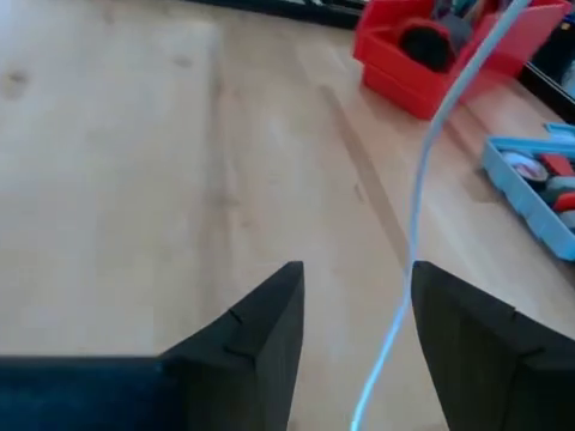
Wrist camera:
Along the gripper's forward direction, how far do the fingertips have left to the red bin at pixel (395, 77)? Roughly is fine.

About 27 centimetres.

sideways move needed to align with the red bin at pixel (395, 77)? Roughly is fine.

5 centimetres to the right, roughly.

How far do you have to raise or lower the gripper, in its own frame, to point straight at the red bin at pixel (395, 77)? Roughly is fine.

Looks like 5 centimetres up.

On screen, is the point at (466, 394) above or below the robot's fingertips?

The point at (466, 394) appears below the robot's fingertips in the photo.

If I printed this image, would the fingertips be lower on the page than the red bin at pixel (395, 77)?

Yes.

